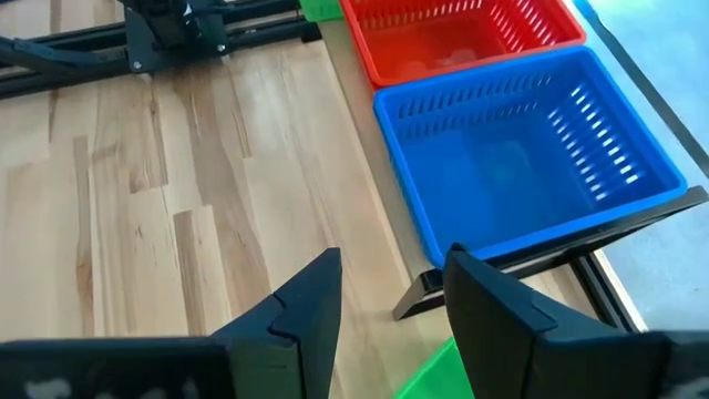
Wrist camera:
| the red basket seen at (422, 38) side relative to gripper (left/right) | right |
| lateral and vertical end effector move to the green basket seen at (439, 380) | right 63 mm, down 233 mm |
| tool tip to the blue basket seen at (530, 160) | 351 mm |
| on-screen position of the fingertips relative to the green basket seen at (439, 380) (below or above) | above |
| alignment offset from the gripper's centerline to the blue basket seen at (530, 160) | right 177 mm, down 45 mm |
